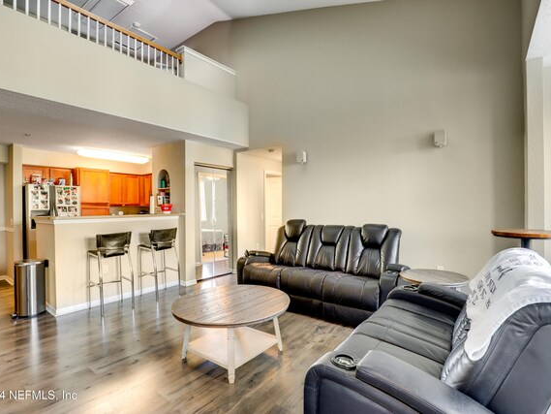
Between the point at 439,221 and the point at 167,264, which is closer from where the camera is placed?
the point at 439,221

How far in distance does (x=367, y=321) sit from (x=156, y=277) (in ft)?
10.7

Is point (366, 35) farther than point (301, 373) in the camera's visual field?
Yes

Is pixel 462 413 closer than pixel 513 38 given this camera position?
Yes

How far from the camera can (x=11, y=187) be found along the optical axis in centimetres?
521

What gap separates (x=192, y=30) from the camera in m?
6.14

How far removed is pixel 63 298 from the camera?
3645 millimetres

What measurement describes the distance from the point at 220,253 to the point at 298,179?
2229 millimetres

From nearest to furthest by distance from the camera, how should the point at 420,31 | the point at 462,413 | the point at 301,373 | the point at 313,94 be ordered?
the point at 462,413, the point at 301,373, the point at 420,31, the point at 313,94

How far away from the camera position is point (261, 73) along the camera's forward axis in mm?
5333

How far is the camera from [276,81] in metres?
5.16

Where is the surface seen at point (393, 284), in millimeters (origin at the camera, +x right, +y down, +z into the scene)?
(1196, 782, 2840)

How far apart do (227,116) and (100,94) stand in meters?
2.07

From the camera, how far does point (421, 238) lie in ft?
12.6

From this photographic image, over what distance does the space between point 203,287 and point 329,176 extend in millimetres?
2767

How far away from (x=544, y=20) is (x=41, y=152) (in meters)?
8.04

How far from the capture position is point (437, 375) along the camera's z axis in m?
1.38

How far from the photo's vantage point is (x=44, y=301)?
3676 mm

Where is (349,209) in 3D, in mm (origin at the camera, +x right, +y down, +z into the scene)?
(1158, 46, 4419)

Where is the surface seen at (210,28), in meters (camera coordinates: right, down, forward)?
(-1.37, -3.79, 6.06)

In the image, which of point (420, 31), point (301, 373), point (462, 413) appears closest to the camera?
point (462, 413)

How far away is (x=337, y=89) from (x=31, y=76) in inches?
152

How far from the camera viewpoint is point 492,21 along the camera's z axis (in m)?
3.35
